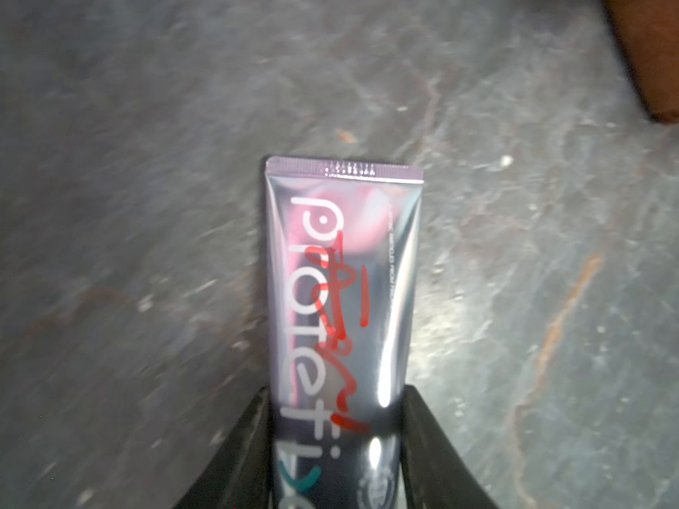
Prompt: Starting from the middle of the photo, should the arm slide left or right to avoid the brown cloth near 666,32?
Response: Left

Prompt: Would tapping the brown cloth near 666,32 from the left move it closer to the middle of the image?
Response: No

